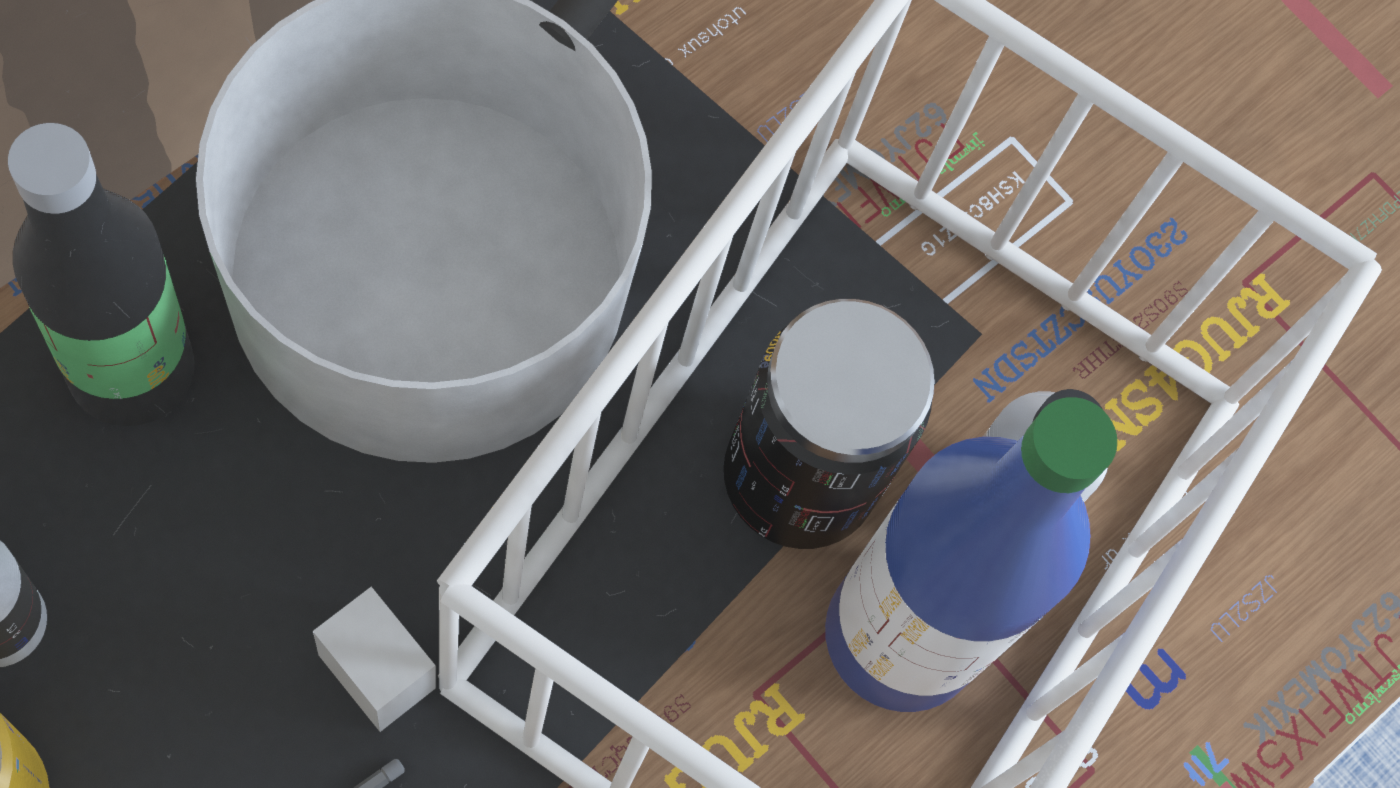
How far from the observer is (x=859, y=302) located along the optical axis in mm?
937

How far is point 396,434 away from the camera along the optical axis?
39.46 inches

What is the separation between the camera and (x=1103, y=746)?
103.7cm

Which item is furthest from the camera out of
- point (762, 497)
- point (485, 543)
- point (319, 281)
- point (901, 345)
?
point (319, 281)

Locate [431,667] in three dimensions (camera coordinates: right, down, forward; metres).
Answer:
(-0.118, 0.120, 0.963)

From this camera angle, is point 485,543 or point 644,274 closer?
point 485,543

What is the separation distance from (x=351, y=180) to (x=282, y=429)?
0.13 m

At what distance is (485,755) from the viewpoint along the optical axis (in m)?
1.00

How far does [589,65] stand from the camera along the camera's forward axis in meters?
1.01

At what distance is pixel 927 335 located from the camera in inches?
43.14

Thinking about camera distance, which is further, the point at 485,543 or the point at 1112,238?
the point at 1112,238

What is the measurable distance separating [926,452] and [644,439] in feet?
0.46

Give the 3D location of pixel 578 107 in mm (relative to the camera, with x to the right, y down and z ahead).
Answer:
(-58, -137, 1051)

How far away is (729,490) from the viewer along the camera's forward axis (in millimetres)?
1044

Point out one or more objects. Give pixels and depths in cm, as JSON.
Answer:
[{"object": "pot", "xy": [425, 217], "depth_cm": 108.2}]

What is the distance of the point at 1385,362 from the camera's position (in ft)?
3.67

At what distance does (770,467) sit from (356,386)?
0.18 metres

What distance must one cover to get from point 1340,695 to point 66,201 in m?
0.63
